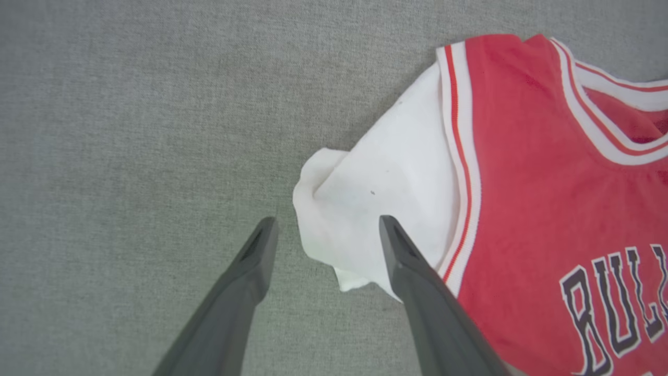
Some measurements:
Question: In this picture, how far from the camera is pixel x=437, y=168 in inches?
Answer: approx. 5.6 inches

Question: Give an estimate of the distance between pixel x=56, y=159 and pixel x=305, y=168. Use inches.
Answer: approx. 5.2 inches

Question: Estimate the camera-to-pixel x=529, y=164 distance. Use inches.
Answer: approx. 5.9 inches

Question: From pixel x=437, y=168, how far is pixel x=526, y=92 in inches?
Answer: approx. 2.8 inches

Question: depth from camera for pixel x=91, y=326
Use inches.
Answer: approx. 5.4 inches

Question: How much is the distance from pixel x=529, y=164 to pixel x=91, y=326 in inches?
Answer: approx. 10.6 inches

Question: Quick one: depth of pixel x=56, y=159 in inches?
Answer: approx. 5.0 inches

